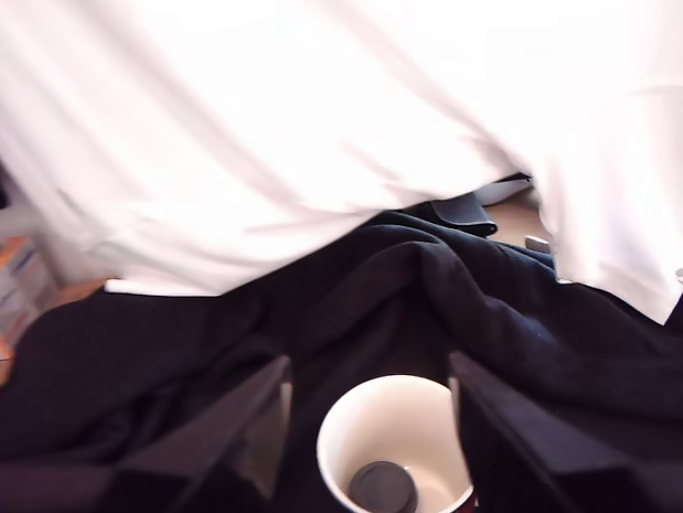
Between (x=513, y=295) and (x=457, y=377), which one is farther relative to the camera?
(x=513, y=295)

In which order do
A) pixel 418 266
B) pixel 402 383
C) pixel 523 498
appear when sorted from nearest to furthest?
pixel 523 498
pixel 402 383
pixel 418 266

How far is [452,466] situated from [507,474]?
0.216 m

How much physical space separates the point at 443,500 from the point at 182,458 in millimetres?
247

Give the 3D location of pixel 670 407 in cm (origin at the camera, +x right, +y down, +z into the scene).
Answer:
(22.6, 10.4, 34.2)

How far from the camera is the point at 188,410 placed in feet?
1.230

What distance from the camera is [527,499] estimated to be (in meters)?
0.085

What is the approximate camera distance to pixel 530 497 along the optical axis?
84mm

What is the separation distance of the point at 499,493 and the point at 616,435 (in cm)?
29.7

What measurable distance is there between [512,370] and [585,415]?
5.6 centimetres

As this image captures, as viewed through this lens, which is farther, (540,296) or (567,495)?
(540,296)

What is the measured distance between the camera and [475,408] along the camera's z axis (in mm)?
108

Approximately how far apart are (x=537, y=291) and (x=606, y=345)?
7.0 centimetres

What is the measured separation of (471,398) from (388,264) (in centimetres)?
31.0

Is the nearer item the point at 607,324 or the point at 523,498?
the point at 523,498

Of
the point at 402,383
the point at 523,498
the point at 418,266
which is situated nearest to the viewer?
the point at 523,498

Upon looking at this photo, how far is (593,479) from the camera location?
0.215 ft

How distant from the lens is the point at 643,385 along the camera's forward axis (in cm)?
35.5

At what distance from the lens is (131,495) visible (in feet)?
0.200

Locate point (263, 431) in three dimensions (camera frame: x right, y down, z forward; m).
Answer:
(-0.017, 0.037, 0.107)

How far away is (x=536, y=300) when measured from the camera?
42.7 cm

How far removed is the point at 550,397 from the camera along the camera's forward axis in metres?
0.366

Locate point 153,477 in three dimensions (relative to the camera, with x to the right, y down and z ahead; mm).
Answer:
(-25, 29, 67)
